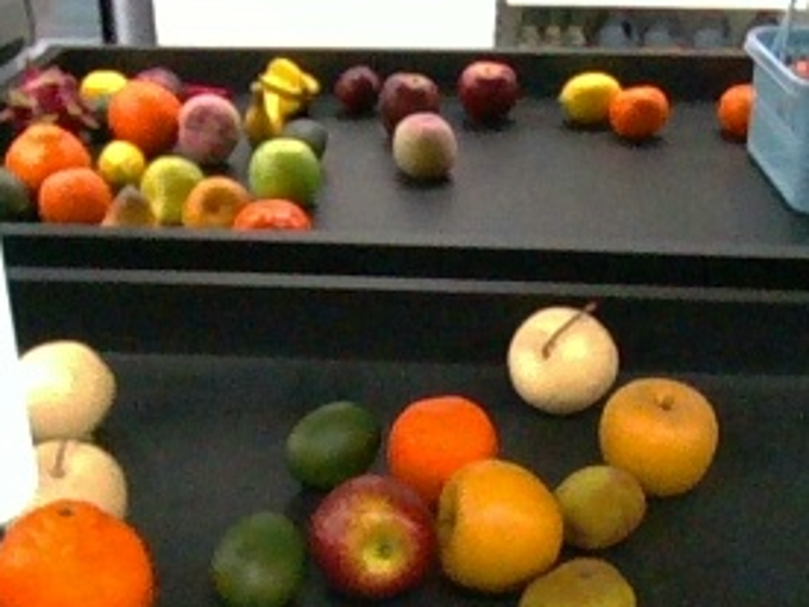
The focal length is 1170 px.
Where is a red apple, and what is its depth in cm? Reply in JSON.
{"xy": [373, 526], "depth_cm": 74.1}
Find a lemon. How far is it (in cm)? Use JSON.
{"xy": [587, 98], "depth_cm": 166.3}
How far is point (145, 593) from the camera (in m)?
0.702
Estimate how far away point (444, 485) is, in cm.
78.4
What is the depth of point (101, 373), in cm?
91.6
